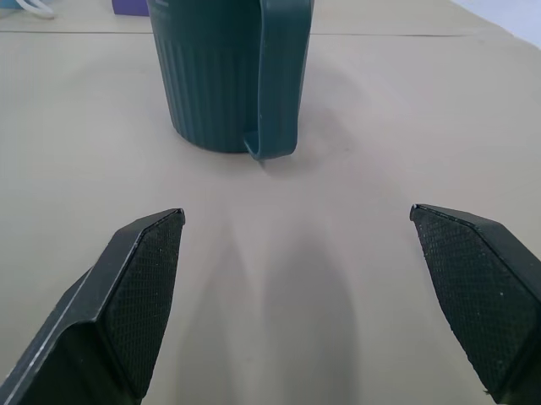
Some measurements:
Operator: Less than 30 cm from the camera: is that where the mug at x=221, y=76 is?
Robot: Yes
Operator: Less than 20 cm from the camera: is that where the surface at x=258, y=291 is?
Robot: Yes
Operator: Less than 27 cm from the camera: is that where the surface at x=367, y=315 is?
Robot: Yes
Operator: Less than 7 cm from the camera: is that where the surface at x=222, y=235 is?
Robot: No
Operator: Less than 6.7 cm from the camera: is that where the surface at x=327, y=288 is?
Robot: No
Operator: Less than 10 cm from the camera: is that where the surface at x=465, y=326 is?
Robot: Yes
